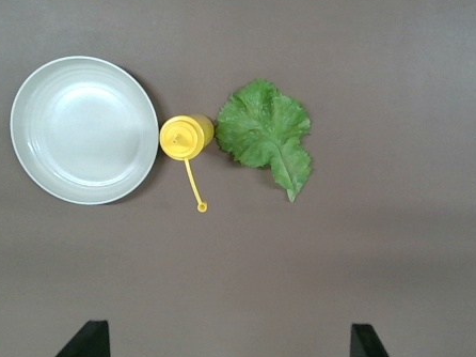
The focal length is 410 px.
What is the depth gap between the gripper fingertips and the yellow squeeze bottle, along the approach direction only, in cm? Just the number. -> 27.4
Forward gap along the gripper's pointing direction between gripper tips and the leaf, in cm? Just the number. -> 41.6
How much lateral travel brings the tool tip in line with the leaf, in cm? Just the number. Positive means left. -> -1.6
Should you shift left or right to be lined up with the yellow squeeze bottle? -> left
Wrist camera view: which way, up or down, to aim the gripper at the yellow squeeze bottle? -> up
